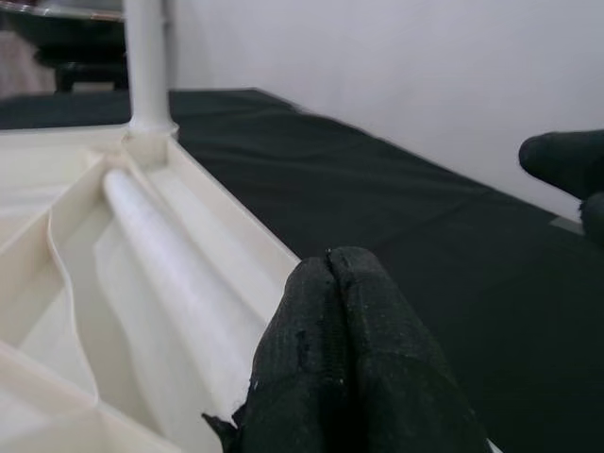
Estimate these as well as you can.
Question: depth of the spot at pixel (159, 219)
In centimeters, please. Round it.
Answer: About 28 cm from the camera.

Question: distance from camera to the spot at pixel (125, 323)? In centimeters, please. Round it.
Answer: It's 22 cm away.

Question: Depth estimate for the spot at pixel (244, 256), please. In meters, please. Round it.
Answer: Somewhere near 0.29 m.

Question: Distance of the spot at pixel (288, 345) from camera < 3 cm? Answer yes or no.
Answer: No

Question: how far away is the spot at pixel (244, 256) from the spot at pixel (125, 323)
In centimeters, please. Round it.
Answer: ~9 cm

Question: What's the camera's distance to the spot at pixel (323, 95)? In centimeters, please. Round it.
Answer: The camera is 80 cm from the spot at pixel (323, 95).

